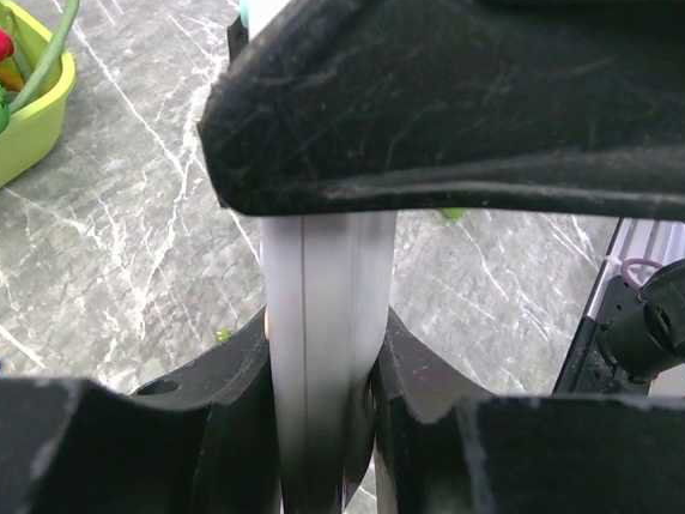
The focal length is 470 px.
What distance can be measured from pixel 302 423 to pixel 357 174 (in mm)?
57

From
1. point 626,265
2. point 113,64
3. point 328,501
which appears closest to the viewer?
point 328,501

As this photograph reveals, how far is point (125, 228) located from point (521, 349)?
1.249 ft

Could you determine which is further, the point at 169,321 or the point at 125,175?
the point at 125,175

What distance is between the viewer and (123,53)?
20.34 inches

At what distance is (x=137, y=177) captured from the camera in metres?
0.435

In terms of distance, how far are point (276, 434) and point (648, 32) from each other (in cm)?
8.9

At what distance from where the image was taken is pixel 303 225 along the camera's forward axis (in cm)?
7.1

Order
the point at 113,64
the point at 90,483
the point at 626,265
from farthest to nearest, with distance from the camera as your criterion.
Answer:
the point at 626,265 > the point at 113,64 > the point at 90,483

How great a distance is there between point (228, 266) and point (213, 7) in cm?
39.5

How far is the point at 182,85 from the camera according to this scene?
0.515m

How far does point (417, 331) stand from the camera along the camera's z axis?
0.430m

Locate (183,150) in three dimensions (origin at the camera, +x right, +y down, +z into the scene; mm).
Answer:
(-158, -106, 467)

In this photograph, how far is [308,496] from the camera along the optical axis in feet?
0.335

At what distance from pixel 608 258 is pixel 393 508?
0.587m

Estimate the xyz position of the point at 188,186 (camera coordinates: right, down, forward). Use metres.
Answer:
(-0.145, -0.067, 0.445)

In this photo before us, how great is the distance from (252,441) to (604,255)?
0.590m

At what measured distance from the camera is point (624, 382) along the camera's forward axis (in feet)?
1.479

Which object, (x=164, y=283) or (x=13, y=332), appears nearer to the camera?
(x=13, y=332)

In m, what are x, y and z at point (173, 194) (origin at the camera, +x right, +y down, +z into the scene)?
(-0.156, -0.058, 0.435)

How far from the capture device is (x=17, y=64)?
40.2 cm

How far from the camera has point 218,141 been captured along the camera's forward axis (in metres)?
0.051

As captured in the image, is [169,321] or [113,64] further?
[113,64]
